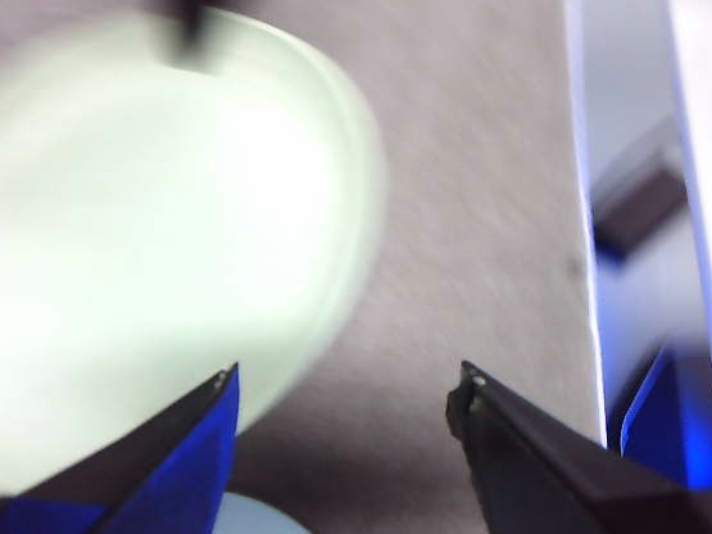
What's the distance to pixel (186,449) from the camera position?
[a] 0.190 meters
[b] 0.097 meters
[c] 0.025 meters
[d] 0.050 meters
Answer: b
please estimate depth for pixel (1,143)
[a] 1.246 meters
[b] 0.132 meters
[c] 0.589 meters
[d] 0.279 meters
Answer: d
Could you check if pixel (534,58) is closer to the camera than 0.51 meters?
[a] No
[b] Yes
Answer: b
How far does the camera sit from pixel (447,348)?
[a] 0.288 meters
[b] 0.139 meters
[c] 0.200 meters
[d] 0.096 meters
Answer: a
What's the straight distance from pixel (534,58) over to pixel (547,95) in m?
Answer: 0.027 meters
depth of pixel (80,146)
[a] 0.596 meters
[b] 0.280 meters
Answer: b
